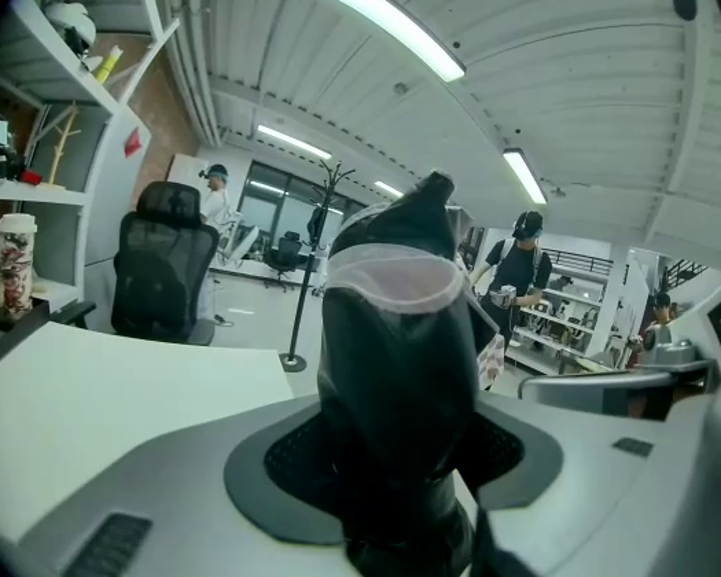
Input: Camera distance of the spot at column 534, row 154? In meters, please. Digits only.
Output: 1.73
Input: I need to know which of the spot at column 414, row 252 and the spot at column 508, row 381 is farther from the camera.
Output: spot at column 508, row 381
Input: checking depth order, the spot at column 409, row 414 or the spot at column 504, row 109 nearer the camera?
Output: spot at column 409, row 414
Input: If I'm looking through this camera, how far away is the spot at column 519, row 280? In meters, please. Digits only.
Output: 1.22
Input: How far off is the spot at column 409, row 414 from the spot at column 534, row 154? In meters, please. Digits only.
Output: 3.14
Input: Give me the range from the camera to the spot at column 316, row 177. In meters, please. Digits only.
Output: 4.48
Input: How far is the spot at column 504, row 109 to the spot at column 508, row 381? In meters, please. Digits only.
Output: 3.17
